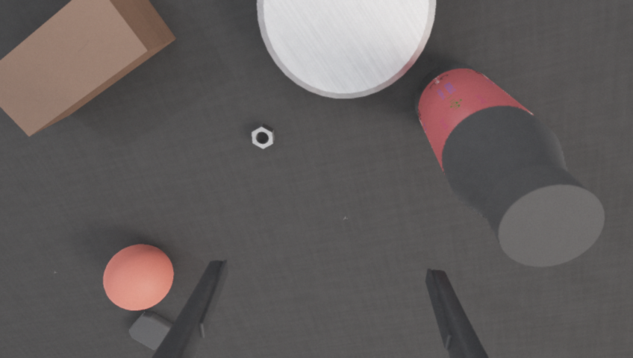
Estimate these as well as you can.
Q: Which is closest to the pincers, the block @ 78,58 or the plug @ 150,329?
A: The block
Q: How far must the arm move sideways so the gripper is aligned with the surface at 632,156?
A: Right by 18.7 cm
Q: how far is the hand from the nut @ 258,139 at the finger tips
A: 11.6 cm
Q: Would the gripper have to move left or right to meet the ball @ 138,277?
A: Left
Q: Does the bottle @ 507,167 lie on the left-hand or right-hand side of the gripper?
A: Right
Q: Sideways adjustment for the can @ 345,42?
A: Right by 0.7 cm
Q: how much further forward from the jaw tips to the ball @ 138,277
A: 7.4 cm
